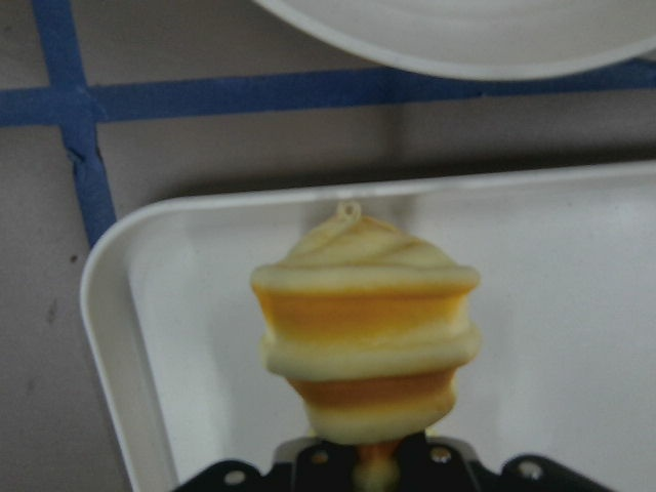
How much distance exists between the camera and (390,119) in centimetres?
13.7

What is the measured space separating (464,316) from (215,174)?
0.081 m

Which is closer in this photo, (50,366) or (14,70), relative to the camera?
(14,70)

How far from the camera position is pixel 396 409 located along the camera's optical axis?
0.357 feet

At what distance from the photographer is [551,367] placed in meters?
0.167

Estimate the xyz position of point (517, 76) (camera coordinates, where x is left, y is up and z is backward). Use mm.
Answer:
(-41, 38, -107)

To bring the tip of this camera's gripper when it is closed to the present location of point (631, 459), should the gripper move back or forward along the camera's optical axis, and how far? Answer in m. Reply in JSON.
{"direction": "forward", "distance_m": 0.024}

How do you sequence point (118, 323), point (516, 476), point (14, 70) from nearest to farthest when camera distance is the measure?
point (516, 476)
point (14, 70)
point (118, 323)

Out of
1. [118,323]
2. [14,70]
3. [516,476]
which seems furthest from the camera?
[118,323]

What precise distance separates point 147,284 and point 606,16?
147 millimetres

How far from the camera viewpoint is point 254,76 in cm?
13.2

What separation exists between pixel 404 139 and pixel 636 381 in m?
0.124

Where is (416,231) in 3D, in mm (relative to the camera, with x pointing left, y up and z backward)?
(-26, 4, -148)

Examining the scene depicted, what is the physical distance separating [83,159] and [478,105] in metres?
0.116

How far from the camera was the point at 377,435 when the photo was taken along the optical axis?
109 millimetres

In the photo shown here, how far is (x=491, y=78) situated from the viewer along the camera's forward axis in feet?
0.352

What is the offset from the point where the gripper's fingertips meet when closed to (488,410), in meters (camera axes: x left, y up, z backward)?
(-0.046, -0.001, -0.013)

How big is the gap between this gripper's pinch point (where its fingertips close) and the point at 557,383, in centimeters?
7.1

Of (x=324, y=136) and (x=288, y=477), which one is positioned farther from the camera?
(x=324, y=136)

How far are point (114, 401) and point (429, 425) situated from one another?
0.102 meters

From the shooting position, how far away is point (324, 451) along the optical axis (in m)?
0.115

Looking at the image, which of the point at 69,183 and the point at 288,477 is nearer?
the point at 288,477

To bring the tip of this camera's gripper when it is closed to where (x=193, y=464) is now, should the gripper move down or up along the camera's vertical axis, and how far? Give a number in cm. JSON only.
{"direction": "down", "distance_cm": 2.3}

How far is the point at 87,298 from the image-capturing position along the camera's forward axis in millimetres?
139

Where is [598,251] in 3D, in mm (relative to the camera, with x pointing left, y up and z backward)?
(-85, -3, -153)

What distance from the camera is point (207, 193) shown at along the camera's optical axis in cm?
14.3

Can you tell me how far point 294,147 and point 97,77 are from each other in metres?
0.057
